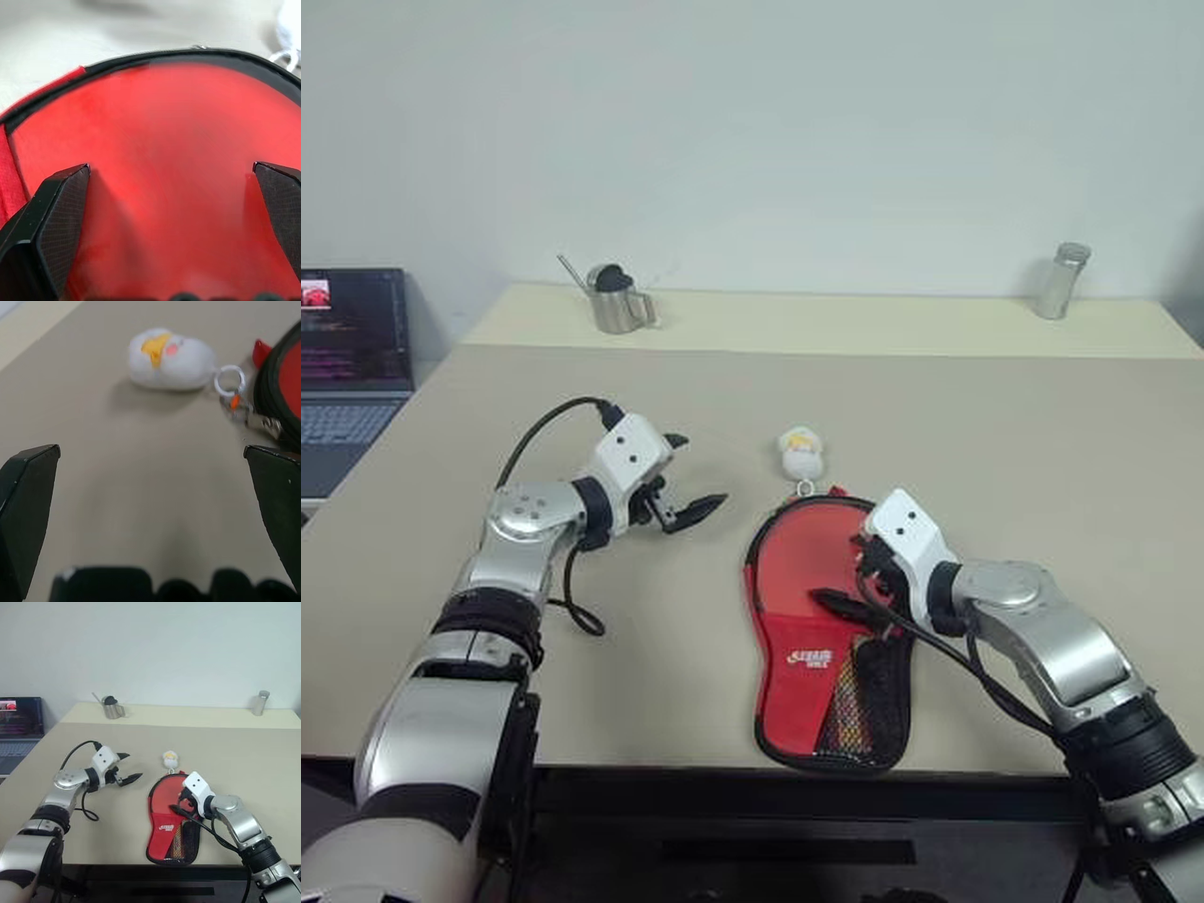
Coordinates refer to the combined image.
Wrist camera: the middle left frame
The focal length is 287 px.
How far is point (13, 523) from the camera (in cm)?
6.4
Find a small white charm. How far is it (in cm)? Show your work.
Pixel: (172, 361)
Opposite edges: (128, 356), (215, 363)
Size in the image = √((215 − 128)² + (363 − 356)²) = 87 px
Physical size ≈ 6.1 cm
Distance = focal length × physical size / size in the image = 287 × 6.1 / 87 = 20.1 cm
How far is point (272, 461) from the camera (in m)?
0.086
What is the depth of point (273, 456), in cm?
8.5
